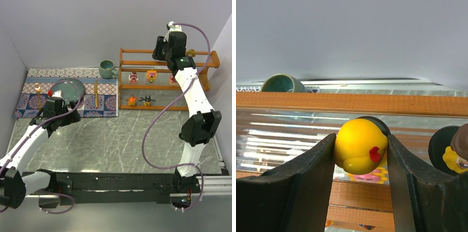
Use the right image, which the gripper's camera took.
distance camera to the orange-brown shelf near [306, 102]:
20.2 cm
distance camera to the yellow round-headed toy near [358, 146]:
12.4 cm
distance camera to the spot at pixel [399, 67]:
46.5 cm
